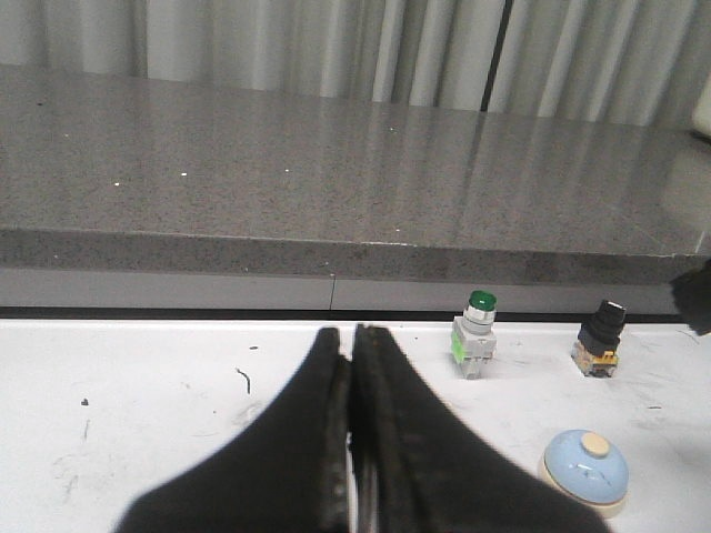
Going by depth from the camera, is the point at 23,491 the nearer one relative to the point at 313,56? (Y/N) Y
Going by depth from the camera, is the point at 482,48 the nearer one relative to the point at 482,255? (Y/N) N
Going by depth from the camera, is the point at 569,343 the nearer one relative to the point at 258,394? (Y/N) N
